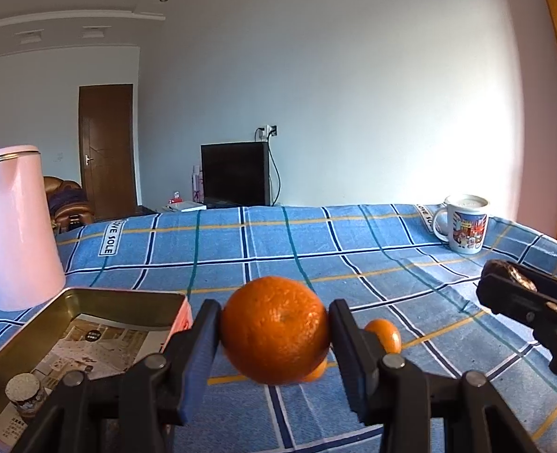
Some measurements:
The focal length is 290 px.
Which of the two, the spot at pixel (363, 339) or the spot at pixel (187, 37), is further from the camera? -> the spot at pixel (187, 37)
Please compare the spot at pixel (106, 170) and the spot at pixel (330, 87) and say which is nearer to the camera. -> the spot at pixel (330, 87)
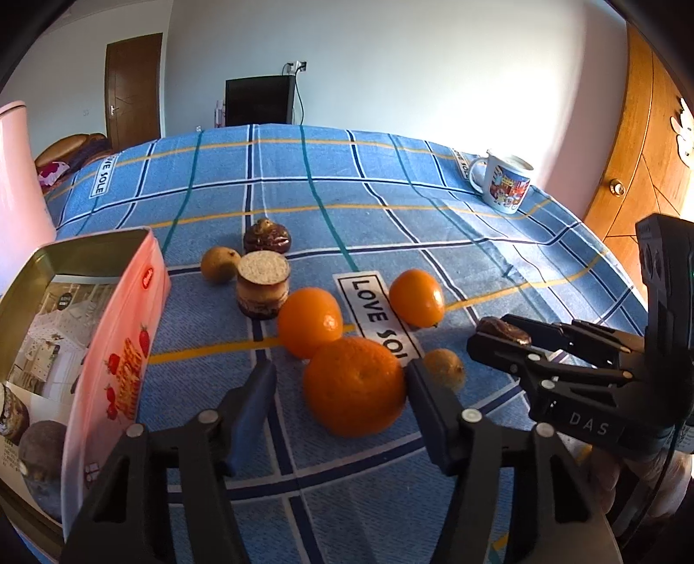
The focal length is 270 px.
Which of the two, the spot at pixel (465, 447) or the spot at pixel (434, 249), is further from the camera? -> the spot at pixel (434, 249)
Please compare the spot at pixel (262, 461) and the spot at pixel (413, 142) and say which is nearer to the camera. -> the spot at pixel (262, 461)
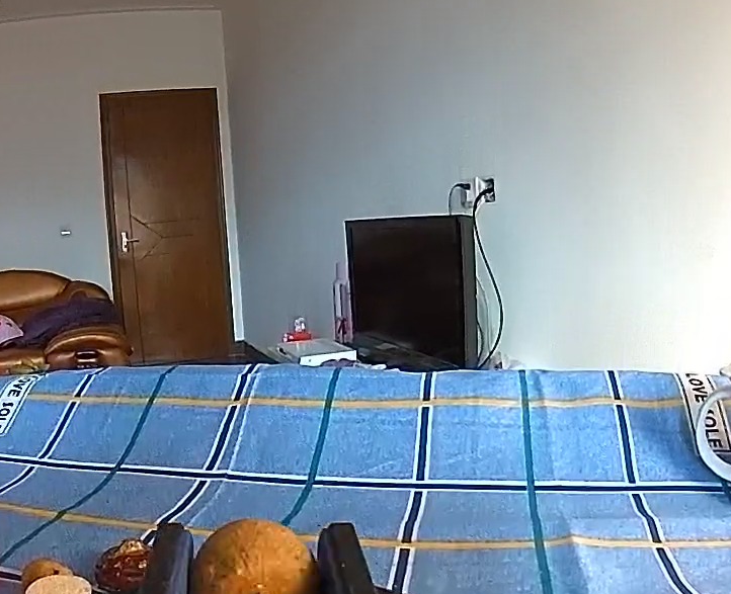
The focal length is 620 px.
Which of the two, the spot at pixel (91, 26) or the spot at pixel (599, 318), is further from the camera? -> the spot at pixel (91, 26)
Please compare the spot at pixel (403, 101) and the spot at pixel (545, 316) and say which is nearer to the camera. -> the spot at pixel (545, 316)
